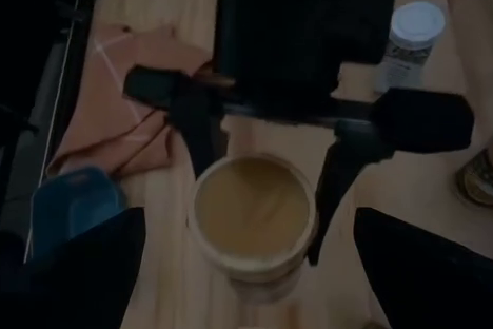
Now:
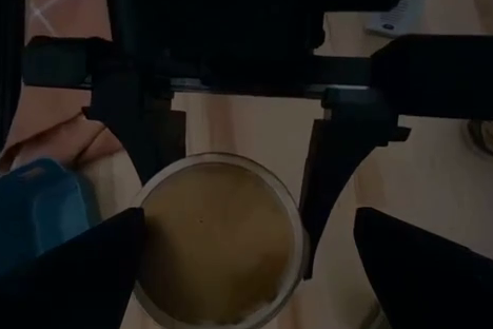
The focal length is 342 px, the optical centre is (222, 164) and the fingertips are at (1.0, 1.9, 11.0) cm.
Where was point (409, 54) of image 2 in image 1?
[396, 100]
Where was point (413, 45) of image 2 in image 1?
[398, 95]
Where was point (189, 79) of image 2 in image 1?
[237, 105]
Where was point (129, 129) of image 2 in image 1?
[194, 132]
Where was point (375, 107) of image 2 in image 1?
[372, 135]
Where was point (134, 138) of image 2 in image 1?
[197, 139]
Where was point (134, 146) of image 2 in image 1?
[196, 145]
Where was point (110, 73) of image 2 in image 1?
[185, 94]
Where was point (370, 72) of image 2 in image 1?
[371, 112]
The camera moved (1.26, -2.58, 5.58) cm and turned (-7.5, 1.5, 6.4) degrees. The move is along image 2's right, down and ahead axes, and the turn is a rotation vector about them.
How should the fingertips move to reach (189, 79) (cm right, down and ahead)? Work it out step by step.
Same point in image 1: (237, 105)
Lens distortion: small
Without the rotation = (237, 105) rotated by (7.5, -1.5, -6.4) degrees = (219, 57)
Parallax in x = 219 - 189 = 30 px
Pixels from centre = 219 - 222 = -3 px
Depth = (focal length × move right - pixels from centre × move ahead) / parallax = (342 × 1.26 - (-3) × 5.58) / 30 = (430.92 - (-16.74)) / 30 = 447.66 / 30 = 14.9 cm
Right of the camera = (x - centre x) × depth / focal length = (189 - 222) × 14.9 / 342 = -1.4 cm
Down from the camera = (y - centre y) × depth / focal length = (79 - 164) × 14.9 / 342 = -3.7 cm
From the fingertips = (right, down, depth) - fingertips = (-1.4, -3.7, 14.9) - (1.0, 1.9, 11.0) = (-2.4, -5.6, 3.9) cm
If I closed now, would that point be between the fingertips? no
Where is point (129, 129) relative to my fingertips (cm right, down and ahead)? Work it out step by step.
Same point in image 1: (194, 132)
Lens distortion: small
Without the rotation = (194, 132) rotated by (7.5, -1.5, -6.4) degrees = (178, 90)
Parallax in x = 178 - 129 = 49 px
Pixels from centre = 178 - 222 = -44 px
Depth = (focal length × move right - pixels from centre × move ahead) / parallax = (342 × 1.26 - (-44) × 5.58) / 49 = (430.92 - (-245.52)) / 49 = 676.44 / 49 = 13.8 cm
Right of the camera = (x - centre x) × depth / focal length = (129 - 222) × 13.8 / 342 = -3.8 cm
Down from the camera = (y - centre y) × depth / focal length = (129 - 164) × 13.8 / 342 = -1.4 cm
From the fingertips = (right, down, depth) - fingertips = (-3.8, -1.4, 13.8) - (1.0, 1.9, 11.0) = (-4.8, -3.3, 2.8) cm
If I closed now, would that point be between the fingertips? no
